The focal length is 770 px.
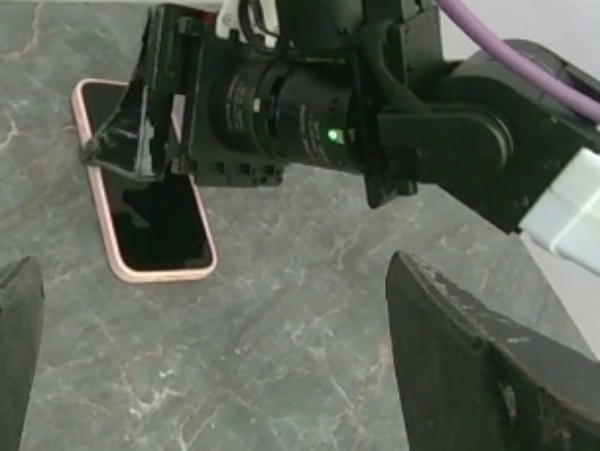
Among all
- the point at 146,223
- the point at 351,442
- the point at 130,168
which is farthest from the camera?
the point at 351,442

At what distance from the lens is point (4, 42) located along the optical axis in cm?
50.7

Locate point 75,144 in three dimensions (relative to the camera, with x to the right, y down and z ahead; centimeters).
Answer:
(-15.0, -5.4, 50.3)

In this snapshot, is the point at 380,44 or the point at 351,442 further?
the point at 351,442

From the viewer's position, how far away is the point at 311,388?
528mm

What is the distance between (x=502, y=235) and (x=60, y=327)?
0.482m

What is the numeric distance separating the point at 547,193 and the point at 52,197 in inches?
11.74

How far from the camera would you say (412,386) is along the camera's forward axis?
5.31 inches

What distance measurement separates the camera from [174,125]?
45.1cm

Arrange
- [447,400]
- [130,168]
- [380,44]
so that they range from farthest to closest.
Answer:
1. [130,168]
2. [380,44]
3. [447,400]

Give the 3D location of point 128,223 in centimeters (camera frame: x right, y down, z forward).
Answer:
(-11.0, -0.1, 48.6)

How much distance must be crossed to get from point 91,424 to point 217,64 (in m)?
0.209

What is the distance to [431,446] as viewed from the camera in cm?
12.4

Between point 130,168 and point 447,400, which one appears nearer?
point 447,400

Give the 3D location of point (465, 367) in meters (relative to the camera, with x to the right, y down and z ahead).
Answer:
(0.022, 0.019, 0.107)

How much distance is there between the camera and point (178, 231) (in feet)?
1.667

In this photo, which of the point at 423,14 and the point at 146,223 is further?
the point at 146,223

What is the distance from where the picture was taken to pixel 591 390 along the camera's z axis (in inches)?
3.46

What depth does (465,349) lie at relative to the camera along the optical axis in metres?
0.107

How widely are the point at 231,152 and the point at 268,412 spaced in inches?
6.69

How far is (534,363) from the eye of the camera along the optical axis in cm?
9.7

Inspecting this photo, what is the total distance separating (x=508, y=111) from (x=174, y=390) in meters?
0.261

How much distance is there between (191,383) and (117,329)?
0.057m
